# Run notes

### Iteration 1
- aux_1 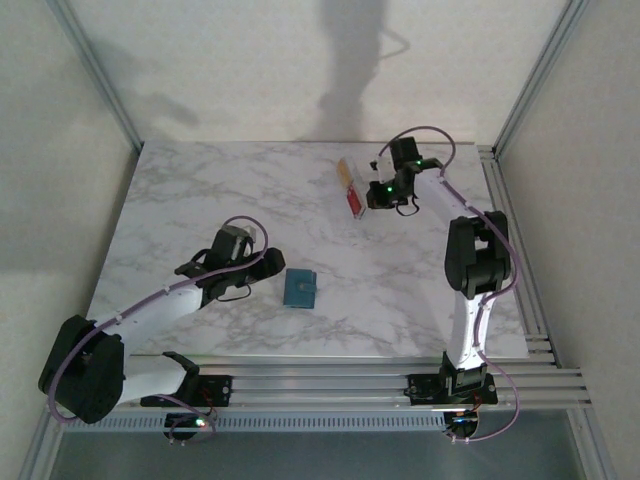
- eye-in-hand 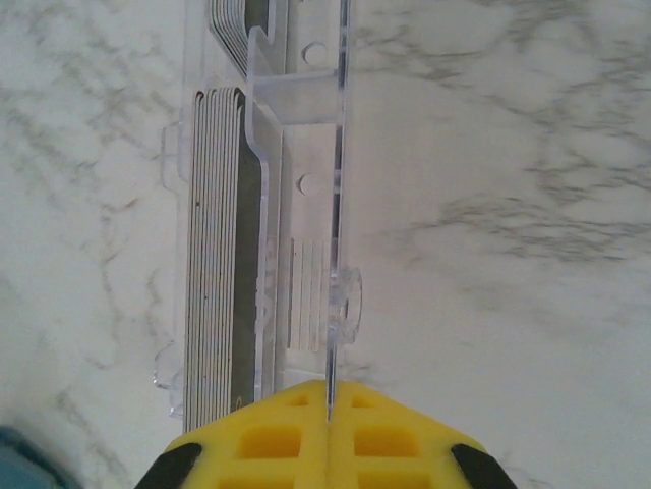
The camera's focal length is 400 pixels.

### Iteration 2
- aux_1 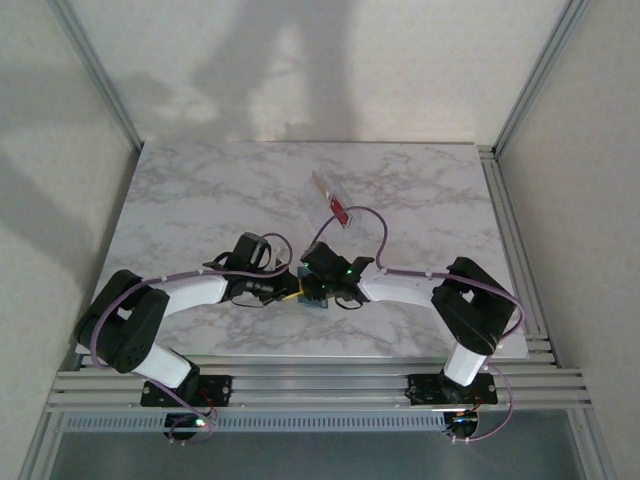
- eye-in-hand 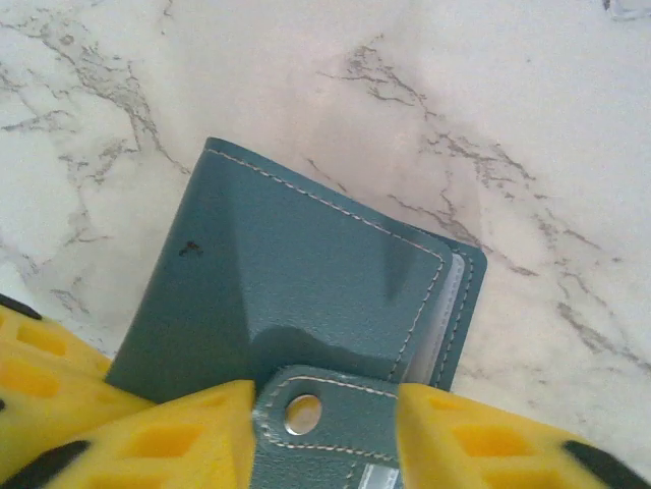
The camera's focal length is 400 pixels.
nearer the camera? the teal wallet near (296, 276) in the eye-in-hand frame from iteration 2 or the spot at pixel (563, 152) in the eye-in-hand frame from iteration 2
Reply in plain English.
The closer one is the teal wallet near (296, 276) in the eye-in-hand frame from iteration 2.
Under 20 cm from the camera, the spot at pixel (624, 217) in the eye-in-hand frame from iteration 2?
yes
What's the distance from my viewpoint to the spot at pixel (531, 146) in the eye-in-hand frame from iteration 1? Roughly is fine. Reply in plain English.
Somewhere near 16 cm.
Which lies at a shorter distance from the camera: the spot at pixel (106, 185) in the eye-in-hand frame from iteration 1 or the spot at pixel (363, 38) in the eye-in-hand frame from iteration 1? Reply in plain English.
The spot at pixel (363, 38) in the eye-in-hand frame from iteration 1 is closer.
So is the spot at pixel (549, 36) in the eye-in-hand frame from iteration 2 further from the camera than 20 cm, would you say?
no
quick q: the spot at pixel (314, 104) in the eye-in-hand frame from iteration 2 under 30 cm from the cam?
yes
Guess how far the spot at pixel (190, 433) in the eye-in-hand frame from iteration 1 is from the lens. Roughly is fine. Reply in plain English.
7 cm from the camera.
